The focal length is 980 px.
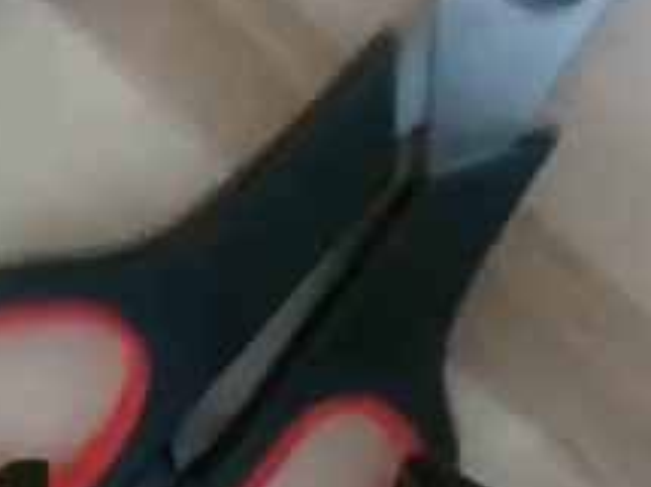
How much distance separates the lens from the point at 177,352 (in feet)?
0.408

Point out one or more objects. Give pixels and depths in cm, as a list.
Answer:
- scissors (216, 467): 13.1 cm

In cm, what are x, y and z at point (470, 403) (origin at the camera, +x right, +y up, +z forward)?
(1.9, -2.2, 13.9)

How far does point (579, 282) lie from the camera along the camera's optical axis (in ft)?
0.445

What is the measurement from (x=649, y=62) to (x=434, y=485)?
6.1cm

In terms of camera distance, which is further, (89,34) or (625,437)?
(625,437)

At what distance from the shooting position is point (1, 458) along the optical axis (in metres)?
0.135

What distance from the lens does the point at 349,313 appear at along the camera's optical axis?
0.129 m

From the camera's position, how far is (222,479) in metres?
0.131

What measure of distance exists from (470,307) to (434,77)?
0.101ft

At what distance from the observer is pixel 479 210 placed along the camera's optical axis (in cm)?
12.8

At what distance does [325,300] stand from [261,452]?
2.2 centimetres

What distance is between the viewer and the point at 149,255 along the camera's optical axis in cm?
12.2

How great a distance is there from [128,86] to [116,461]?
1.93 inches

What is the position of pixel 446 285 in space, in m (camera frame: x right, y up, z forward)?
(0.015, -0.006, 0.130)

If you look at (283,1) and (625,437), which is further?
(625,437)

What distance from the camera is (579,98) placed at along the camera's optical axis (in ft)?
0.423

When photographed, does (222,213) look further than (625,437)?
No
